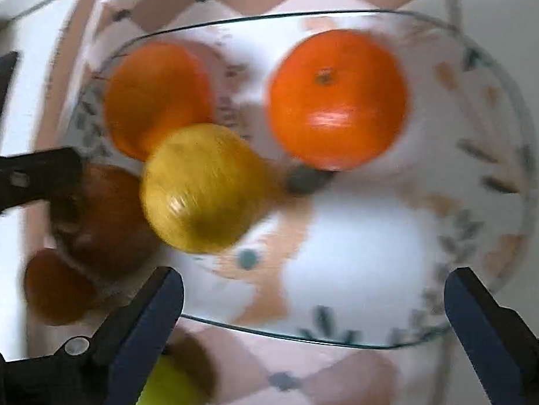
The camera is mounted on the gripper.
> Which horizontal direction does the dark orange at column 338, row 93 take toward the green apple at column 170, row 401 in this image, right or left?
left
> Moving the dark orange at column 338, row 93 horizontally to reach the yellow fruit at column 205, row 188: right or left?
left
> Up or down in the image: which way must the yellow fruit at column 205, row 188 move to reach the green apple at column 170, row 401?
down
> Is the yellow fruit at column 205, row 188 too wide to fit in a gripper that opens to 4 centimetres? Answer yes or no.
Yes.
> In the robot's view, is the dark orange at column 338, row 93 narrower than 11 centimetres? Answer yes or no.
Yes.
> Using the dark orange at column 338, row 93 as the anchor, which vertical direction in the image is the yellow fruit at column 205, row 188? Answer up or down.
down
